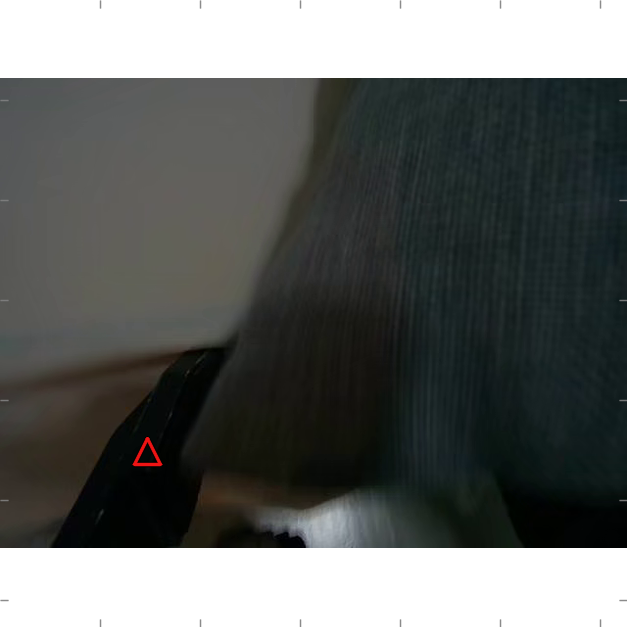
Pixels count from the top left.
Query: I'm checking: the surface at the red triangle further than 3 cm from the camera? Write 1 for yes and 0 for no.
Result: 1
